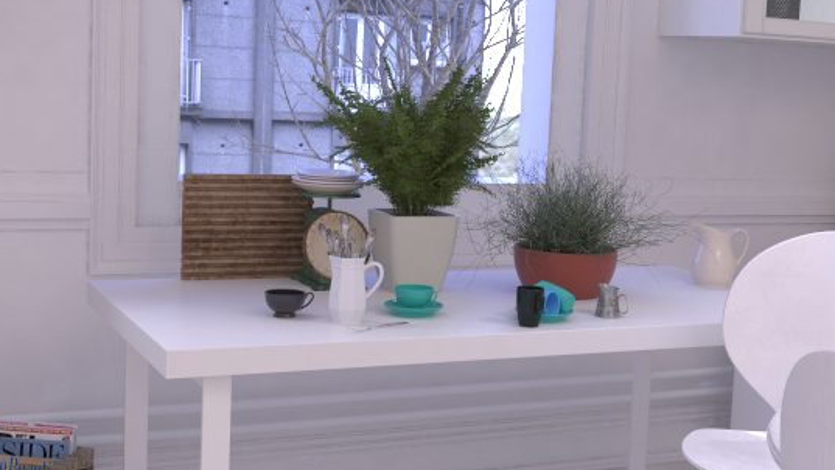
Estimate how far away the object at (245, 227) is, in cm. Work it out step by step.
Edge pixels: (181, 208), (311, 208)
True size ≈ 29.3 cm
Size in the image = 311 - 181 = 130 px
Focal length ≈ 1380 px
Distance from the camera = focal length · true size / size in the image = 1380 · 29.3 / 130 = 311.0 cm
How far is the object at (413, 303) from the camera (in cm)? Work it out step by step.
Edge pixels: (384, 302), (441, 302)
True size ≈ 11.7 cm
Size in the image = 441 - 384 = 57 px
Distance from the camera = focal length · true size / size in the image = 1380 · 11.7 / 57 = 283.3 cm
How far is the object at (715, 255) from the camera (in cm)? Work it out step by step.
Edge pixels: (711, 226), (711, 288)
True size ≈ 15.3 cm
Size in the image = 288 - 226 = 62 px
Distance from the camera = focal length · true size / size in the image = 1380 · 15.3 / 62 = 340.5 cm
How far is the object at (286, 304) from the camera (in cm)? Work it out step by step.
Edge pixels: (265, 298), (314, 298)
True size ≈ 9.5 cm
Size in the image = 314 - 265 = 49 px
Distance from the camera = focal length · true size / size in the image = 1380 · 9.5 / 49 = 267.6 cm
